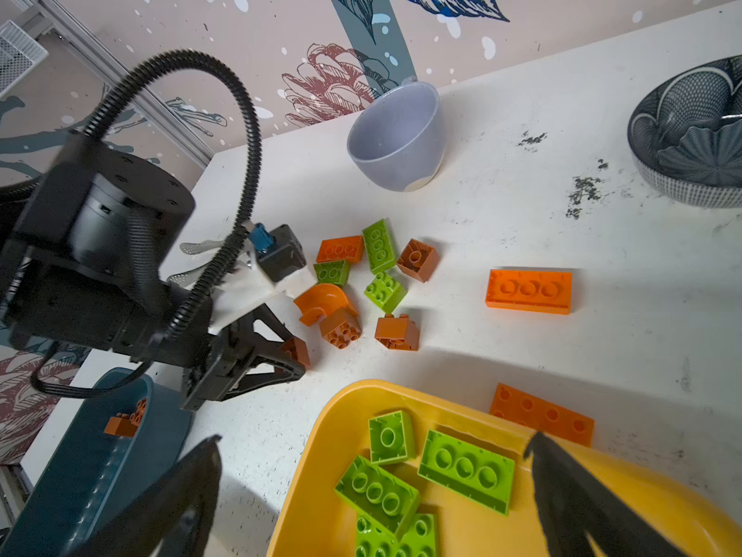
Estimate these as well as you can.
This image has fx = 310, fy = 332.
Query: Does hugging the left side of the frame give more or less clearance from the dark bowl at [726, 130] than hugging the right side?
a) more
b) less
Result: a
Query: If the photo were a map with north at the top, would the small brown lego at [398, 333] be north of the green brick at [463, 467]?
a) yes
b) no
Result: a
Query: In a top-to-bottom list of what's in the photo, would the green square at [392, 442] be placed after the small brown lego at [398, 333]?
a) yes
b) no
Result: a
